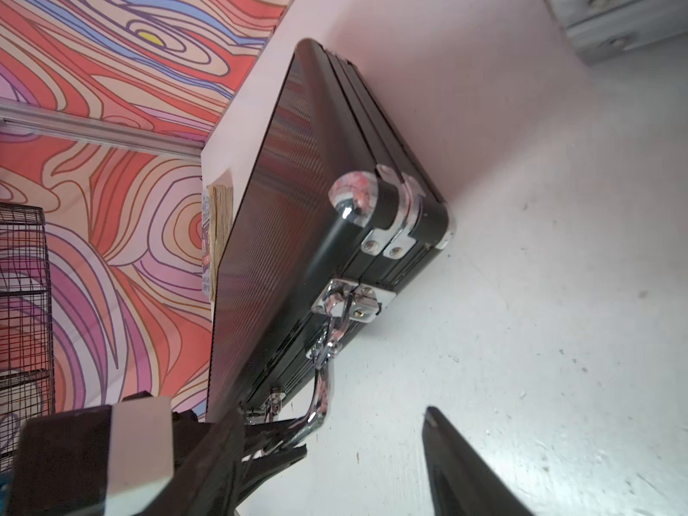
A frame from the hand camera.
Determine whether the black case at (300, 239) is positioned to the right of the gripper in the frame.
No.
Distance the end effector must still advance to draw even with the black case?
Close to 79 mm.
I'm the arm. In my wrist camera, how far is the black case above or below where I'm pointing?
A correction of 28 mm up.
